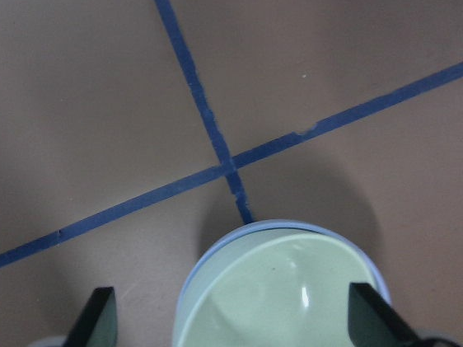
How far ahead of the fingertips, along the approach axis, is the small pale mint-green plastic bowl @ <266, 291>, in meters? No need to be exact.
The small pale mint-green plastic bowl @ <266, 291> is 0.11 metres ahead.
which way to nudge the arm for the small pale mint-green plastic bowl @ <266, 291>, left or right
I'm going with right.
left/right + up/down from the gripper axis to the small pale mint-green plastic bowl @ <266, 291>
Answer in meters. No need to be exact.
To line the gripper up with the small pale mint-green plastic bowl @ <266, 291> in its own frame, it should move 0.03 metres to the right and 0.05 metres down.
